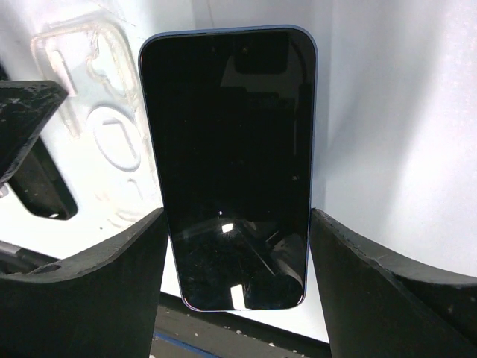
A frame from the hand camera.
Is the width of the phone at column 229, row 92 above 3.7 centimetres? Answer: yep
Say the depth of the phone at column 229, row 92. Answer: 121 millimetres
